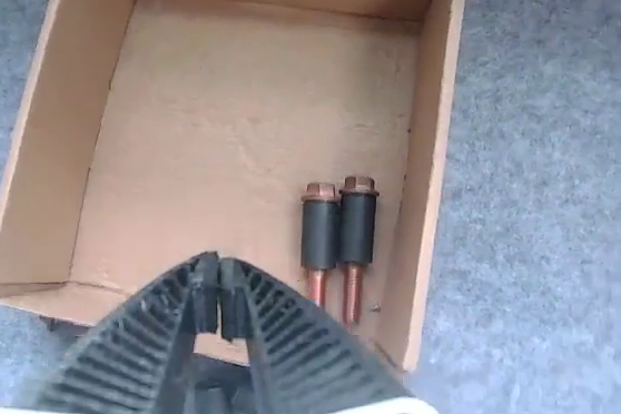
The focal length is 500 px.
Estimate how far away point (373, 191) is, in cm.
25.7
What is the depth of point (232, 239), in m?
0.28
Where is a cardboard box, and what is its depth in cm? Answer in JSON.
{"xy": [196, 90], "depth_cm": 29.7}
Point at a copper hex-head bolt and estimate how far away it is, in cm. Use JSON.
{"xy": [319, 199], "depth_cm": 25.8}
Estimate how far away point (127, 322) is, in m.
0.10
